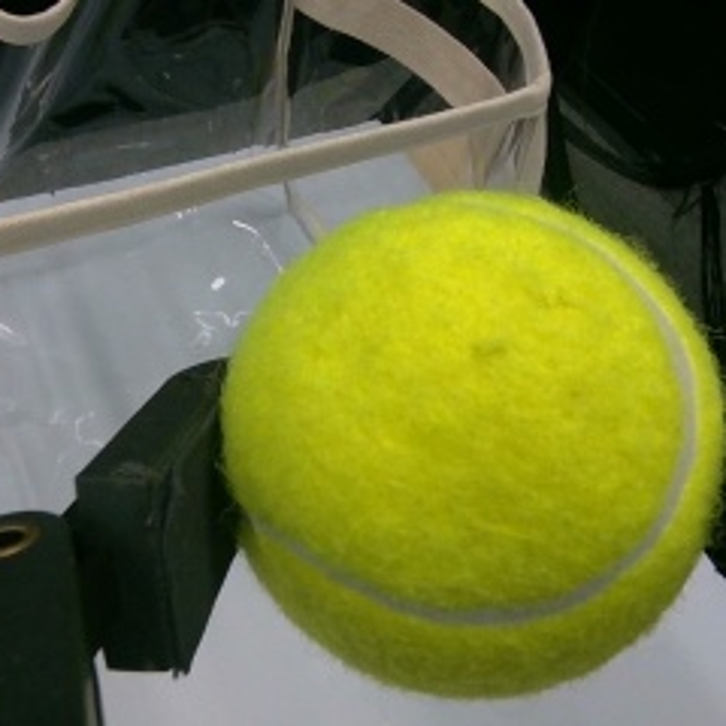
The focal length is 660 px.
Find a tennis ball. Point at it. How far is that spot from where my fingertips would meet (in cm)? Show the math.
Where the fingertips would meet: pixel (456, 400), depth ≈ 11.2 cm
Tennis ball: pixel (473, 418), depth ≈ 6.9 cm
Ahead = object depth - fingertip depth = 6.9 - 11.2 = -4.3 cm
Right of the fingertips ≈ -0.2 cm
Down from the fingertips ≈ -0.1 cm
Distance = √(ahead² + right² + down²) = √((-4.3)² + (-0.2)² + (-0.1)²) = 4.3 cm
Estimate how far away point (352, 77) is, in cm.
42.6
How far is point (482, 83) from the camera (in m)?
0.299
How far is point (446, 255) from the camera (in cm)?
7.6
